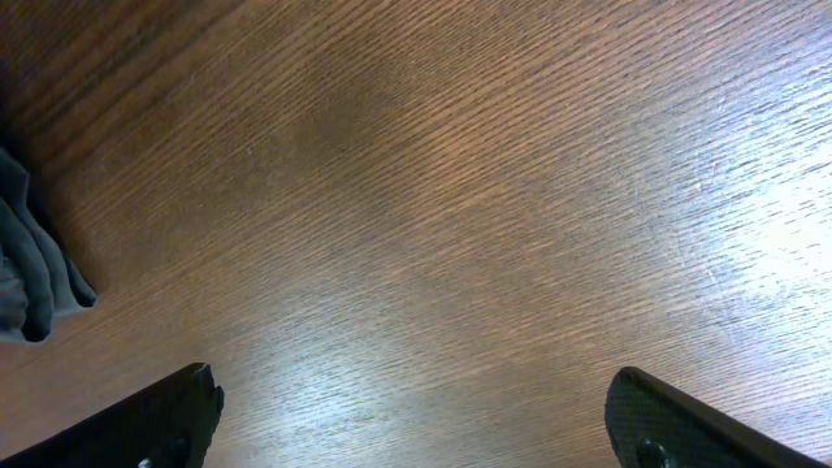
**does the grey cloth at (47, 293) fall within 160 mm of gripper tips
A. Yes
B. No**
B.

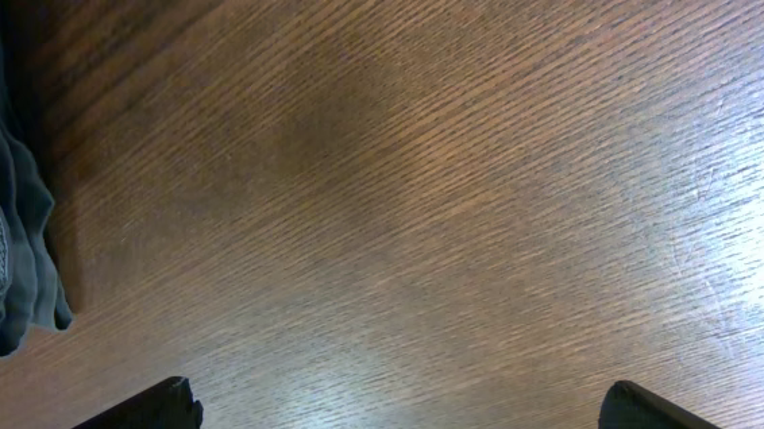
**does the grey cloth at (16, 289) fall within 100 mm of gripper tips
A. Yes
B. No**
B.

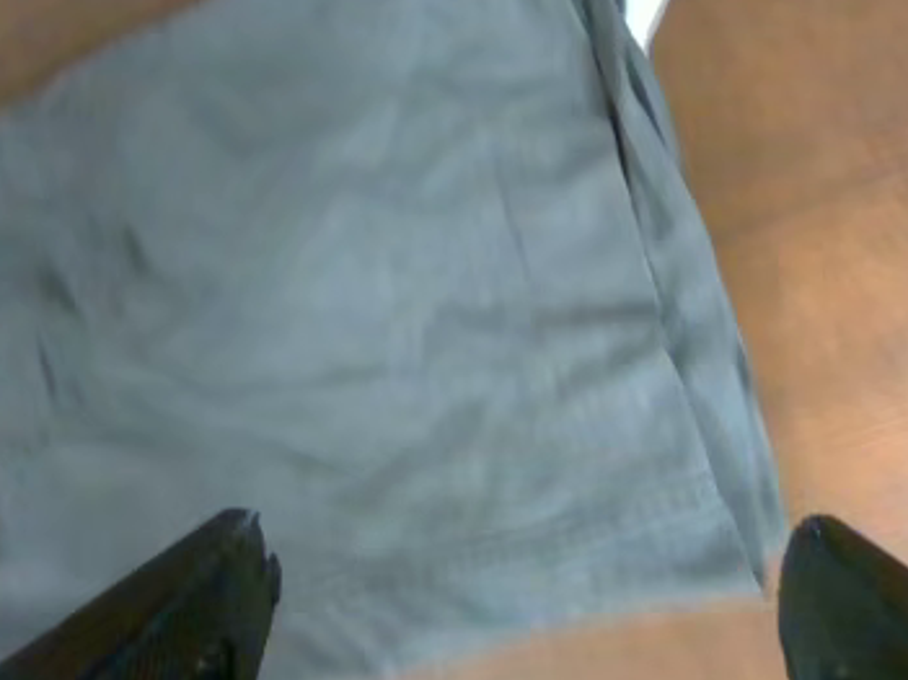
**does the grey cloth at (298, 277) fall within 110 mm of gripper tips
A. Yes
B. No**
B.

